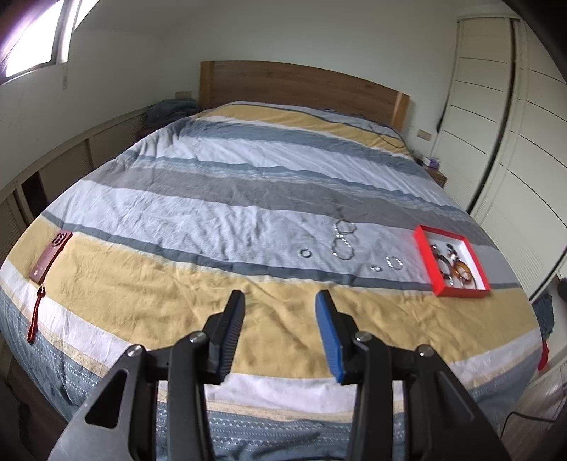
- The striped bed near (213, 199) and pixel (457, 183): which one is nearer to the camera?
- The striped bed near (213, 199).
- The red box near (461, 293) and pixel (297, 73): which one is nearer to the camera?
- The red box near (461, 293).
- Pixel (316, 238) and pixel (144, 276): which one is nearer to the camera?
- Pixel (144, 276).
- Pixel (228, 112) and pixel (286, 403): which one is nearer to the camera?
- Pixel (286, 403).
